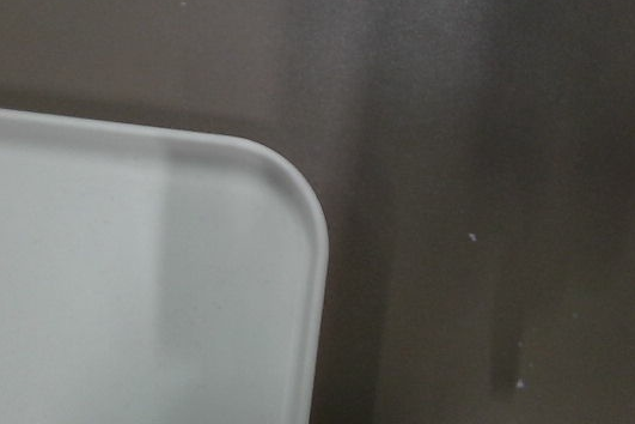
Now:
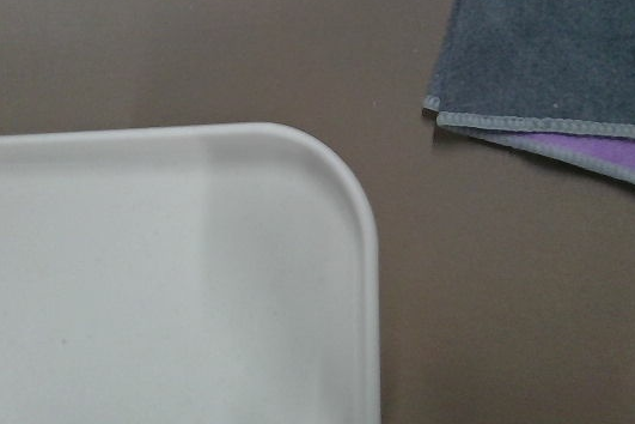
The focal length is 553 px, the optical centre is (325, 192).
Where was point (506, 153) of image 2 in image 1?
out of view
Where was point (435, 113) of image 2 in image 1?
out of view
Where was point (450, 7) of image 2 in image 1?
out of view
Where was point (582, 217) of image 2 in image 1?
out of view
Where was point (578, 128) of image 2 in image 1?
out of view
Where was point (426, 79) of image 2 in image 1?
out of view
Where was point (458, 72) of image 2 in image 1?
out of view
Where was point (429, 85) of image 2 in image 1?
out of view
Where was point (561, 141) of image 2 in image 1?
out of view
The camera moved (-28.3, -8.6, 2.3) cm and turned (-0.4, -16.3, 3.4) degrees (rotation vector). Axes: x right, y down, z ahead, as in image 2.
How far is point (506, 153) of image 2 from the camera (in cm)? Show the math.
In image 1: out of view, so can't triangulate
Estimated depth ≈ 24.5 cm
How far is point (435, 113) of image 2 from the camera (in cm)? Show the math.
In image 1: out of view, so can't triangulate
Estimated depth ≈ 25.5 cm
